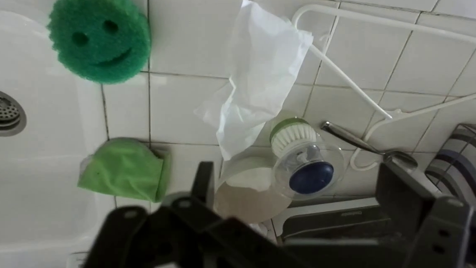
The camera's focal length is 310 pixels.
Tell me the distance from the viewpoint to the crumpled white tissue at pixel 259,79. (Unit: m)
0.391 meters.

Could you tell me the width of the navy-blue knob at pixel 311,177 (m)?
0.057 meters.

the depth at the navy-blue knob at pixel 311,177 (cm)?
37.3 centimeters.

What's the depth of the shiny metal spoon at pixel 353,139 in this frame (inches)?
19.3 inches.

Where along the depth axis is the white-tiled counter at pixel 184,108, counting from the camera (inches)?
16.7 inches.

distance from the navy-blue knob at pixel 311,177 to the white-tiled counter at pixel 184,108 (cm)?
19.4 centimeters.

